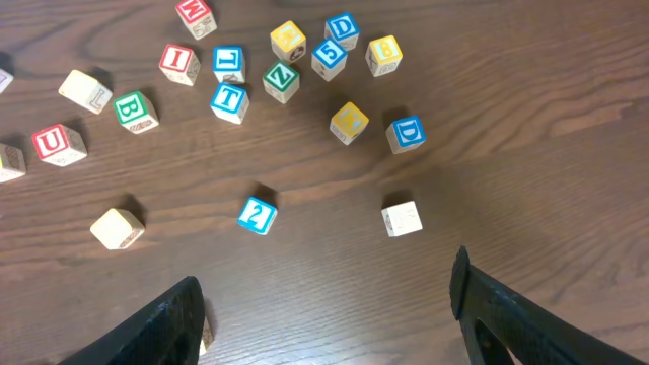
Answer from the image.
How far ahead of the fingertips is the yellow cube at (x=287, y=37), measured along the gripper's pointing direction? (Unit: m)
Counting only the direction the gripper points, the yellow cube at (x=287, y=37) is ahead of the jaw tips by 0.328 m.
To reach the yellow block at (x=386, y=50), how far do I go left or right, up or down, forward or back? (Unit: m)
To touch the yellow block at (x=386, y=50), the robot must shift its gripper 0.071 m right, 0.052 m up and 0.327 m forward.
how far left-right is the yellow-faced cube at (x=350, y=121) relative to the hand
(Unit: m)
I need to move sideways to line up with the yellow-faced cube at (x=350, y=121), and the move is 0.029 m right.
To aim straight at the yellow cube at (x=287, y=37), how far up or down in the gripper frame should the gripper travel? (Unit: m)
Aligning the fingers with the yellow cube at (x=287, y=37), as seen in the wrist camera, takes a vertical move of 0.065 m up.
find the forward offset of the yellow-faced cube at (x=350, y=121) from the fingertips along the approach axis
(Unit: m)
Moving straight along its axis, the tool tip reaches the level of the yellow-faced cube at (x=350, y=121) after 0.276 m.
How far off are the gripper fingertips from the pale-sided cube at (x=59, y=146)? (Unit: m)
Right now, the pale-sided cube at (x=59, y=146) is 0.361 m from the gripper tips.
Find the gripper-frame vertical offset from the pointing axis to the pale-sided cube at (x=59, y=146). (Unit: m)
The up/down offset of the pale-sided cube at (x=59, y=146) from the tool axis, in the end effector's frame, is 0.034 m down.
